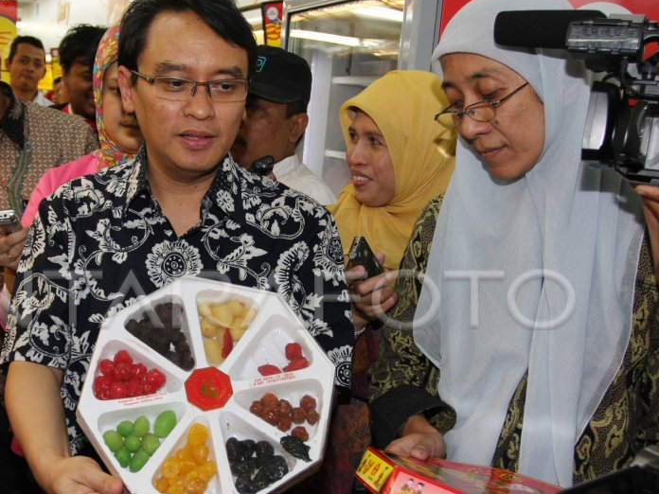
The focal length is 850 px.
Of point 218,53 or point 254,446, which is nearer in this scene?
point 254,446

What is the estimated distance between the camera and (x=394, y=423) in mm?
1685

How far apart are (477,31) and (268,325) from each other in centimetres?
77

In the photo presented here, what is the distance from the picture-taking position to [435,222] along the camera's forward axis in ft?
6.23

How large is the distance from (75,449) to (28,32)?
1943 cm

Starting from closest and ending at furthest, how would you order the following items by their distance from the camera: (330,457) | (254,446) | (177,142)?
(254,446) → (177,142) → (330,457)

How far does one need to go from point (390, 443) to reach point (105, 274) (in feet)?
2.03

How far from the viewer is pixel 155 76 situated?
61.2 inches

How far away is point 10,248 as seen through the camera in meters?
2.22

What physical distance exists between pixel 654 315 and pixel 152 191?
3.09ft

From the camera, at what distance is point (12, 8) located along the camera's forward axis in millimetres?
8910

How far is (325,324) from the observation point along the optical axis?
62.2 inches

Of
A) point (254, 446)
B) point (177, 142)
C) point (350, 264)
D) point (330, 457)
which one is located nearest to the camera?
point (254, 446)

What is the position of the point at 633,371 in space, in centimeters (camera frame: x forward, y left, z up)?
(159, -54, -23)

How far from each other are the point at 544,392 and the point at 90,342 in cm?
84

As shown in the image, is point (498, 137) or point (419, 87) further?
point (419, 87)

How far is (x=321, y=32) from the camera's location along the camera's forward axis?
5.05 m

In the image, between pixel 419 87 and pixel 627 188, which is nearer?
pixel 627 188

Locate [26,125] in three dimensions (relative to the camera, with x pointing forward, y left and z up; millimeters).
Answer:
(2917, 1060, 428)

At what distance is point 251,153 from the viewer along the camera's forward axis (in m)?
2.80

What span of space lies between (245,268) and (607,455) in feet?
2.41

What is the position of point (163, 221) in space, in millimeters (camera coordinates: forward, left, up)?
(1579, 311, 47)

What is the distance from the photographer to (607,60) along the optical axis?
1.48 m
